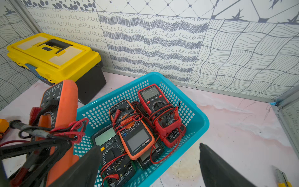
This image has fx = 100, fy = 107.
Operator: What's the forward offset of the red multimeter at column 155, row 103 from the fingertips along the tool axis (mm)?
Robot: approx. 226 millimeters
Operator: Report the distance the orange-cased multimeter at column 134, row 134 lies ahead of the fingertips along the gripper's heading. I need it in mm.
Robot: approx. 156 millimeters
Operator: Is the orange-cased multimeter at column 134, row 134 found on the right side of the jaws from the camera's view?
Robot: no
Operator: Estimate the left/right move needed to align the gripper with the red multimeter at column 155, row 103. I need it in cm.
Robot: 2.1 centimeters right
